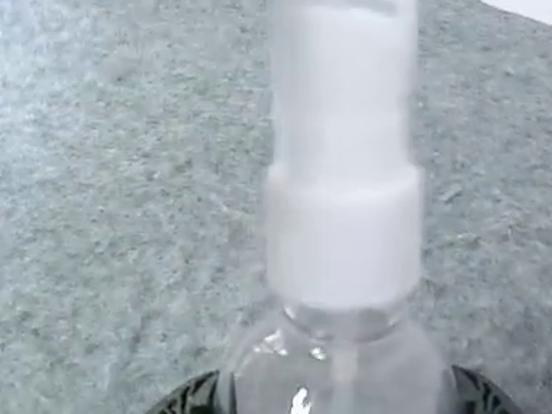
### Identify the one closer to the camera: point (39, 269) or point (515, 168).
Point (39, 269)

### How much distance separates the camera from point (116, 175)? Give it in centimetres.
38.7 centimeters

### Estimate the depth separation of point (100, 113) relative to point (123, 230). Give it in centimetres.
8.6 centimeters

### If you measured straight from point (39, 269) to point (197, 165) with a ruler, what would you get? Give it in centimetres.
10.1 centimeters

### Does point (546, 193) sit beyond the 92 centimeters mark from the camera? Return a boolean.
False

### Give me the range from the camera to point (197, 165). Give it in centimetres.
38.4 centimeters

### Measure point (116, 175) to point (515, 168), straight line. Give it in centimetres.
23.3 centimeters

